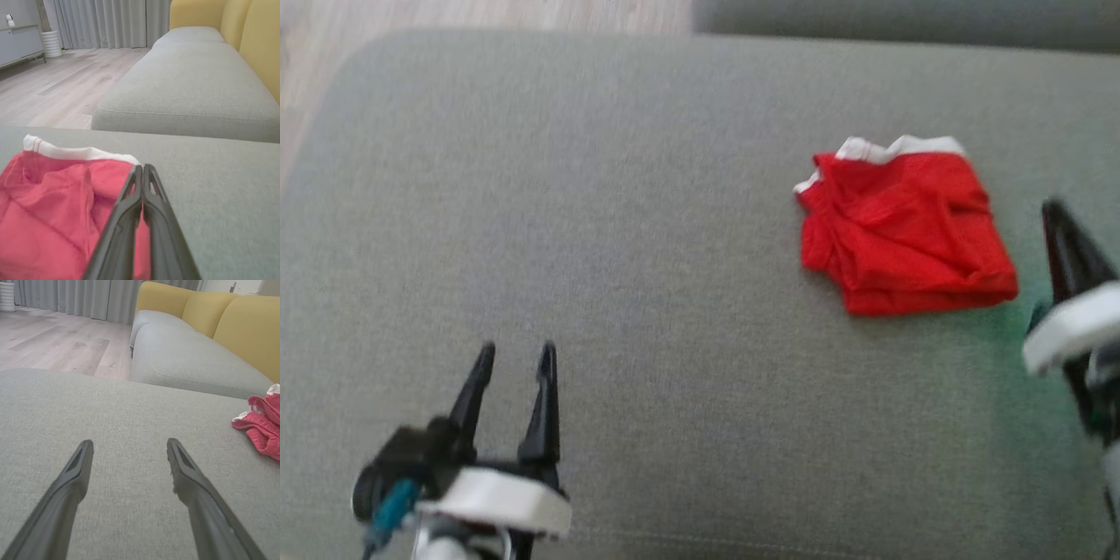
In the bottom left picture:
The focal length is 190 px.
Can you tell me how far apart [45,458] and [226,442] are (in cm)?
26.0

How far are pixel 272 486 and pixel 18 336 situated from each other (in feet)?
7.412

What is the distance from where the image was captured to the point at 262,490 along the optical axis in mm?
237

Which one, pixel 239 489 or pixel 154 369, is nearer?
pixel 239 489

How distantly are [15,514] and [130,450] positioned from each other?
142mm

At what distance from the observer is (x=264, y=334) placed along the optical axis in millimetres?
1016

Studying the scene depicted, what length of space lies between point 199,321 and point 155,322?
0.597m

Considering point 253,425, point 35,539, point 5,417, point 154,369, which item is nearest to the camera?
point 35,539

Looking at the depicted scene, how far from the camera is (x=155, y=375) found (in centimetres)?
68.8

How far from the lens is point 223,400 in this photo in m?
0.448

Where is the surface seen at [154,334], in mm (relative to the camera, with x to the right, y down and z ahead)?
(87, -503, 1139)

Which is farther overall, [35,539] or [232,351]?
[232,351]

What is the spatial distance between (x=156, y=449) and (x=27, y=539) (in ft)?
0.710

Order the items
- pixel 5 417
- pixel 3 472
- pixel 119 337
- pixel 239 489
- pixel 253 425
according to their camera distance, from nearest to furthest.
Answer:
pixel 3 472, pixel 239 489, pixel 5 417, pixel 253 425, pixel 119 337

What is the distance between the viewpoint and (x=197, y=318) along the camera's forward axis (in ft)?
6.594

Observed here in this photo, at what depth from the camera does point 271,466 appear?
0.274m

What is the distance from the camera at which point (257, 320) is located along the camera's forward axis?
3.582 feet

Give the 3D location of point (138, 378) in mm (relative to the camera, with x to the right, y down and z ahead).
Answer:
(-8, -168, 782)

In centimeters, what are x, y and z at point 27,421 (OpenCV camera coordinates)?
(-16.1, 0.2, 26.2)

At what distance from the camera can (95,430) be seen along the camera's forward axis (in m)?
0.270

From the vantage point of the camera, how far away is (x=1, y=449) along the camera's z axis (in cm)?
21.4

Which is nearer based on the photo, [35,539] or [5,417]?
[35,539]

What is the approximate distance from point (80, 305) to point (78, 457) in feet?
13.142
